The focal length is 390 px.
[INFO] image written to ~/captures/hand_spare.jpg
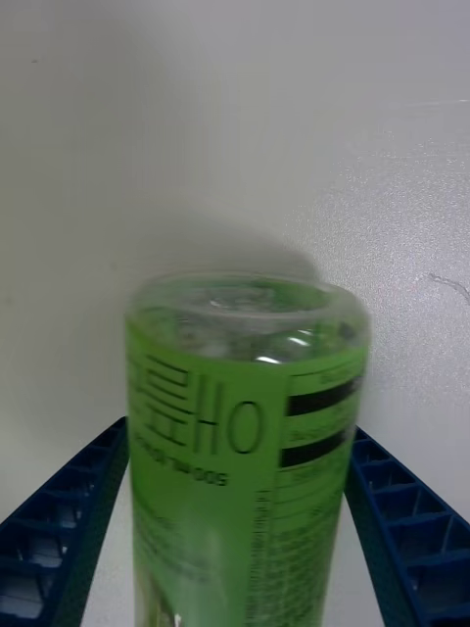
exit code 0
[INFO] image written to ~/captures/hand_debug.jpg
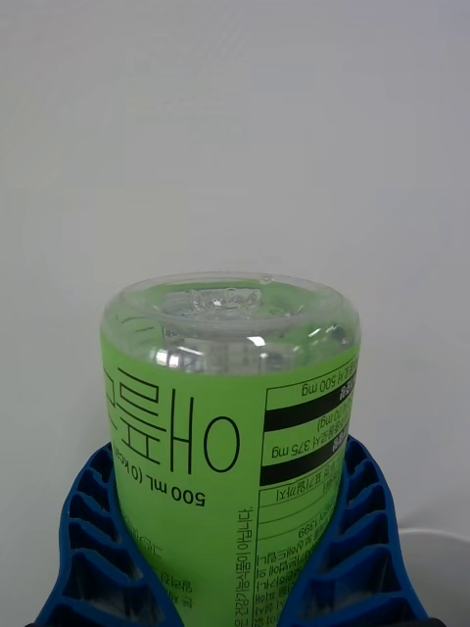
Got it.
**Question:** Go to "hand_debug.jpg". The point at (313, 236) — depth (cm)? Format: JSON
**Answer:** {"answer_cm": 36.2}

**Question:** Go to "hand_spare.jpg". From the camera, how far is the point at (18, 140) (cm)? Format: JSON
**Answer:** {"answer_cm": 13.0}

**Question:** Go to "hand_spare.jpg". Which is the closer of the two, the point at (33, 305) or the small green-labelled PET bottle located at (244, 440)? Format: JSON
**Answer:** {"answer": "small green-labelled PET bottle located at (244, 440)"}

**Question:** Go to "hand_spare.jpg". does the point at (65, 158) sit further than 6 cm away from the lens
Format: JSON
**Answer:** {"answer": true}

